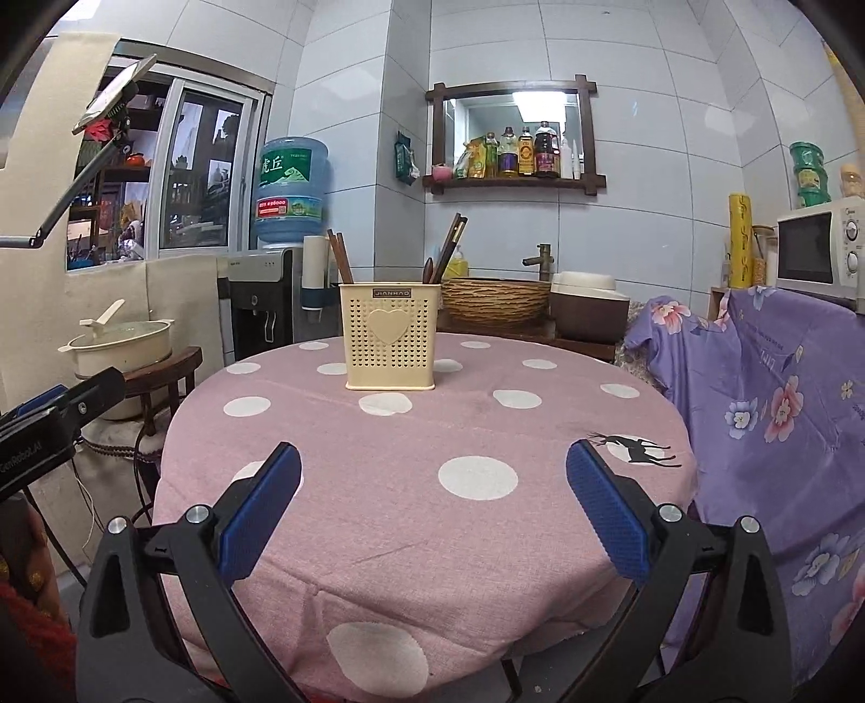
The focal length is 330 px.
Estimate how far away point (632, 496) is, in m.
0.072
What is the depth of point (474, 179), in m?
1.218
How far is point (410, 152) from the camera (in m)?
1.129
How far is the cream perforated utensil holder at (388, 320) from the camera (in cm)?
47.7
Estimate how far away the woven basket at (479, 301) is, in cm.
101.2
